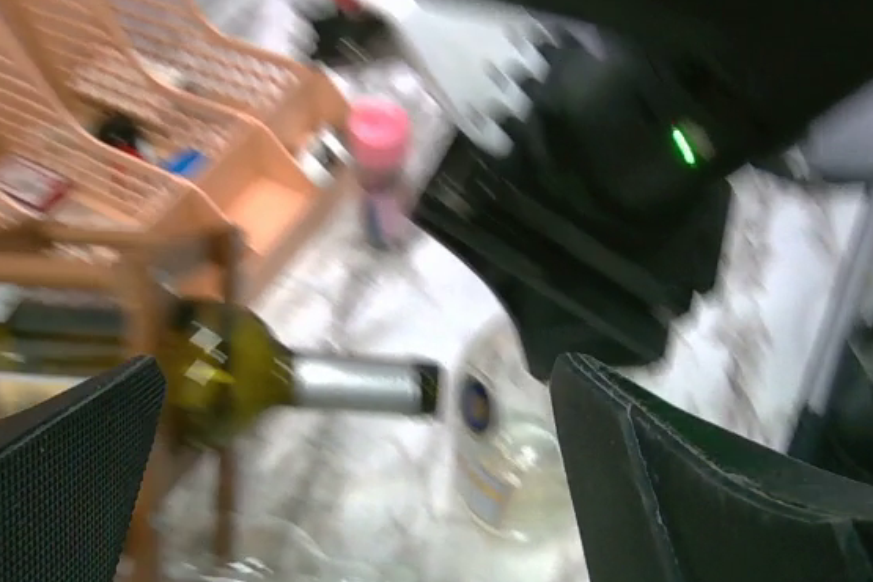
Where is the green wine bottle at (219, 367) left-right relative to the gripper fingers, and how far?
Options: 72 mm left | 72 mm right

72 mm left

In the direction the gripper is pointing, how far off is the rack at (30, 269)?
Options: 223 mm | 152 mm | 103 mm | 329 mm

103 mm

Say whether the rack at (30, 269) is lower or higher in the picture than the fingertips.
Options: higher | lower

higher

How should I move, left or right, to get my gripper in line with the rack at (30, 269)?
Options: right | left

left

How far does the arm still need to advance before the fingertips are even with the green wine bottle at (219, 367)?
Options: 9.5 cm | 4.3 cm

9.5 cm

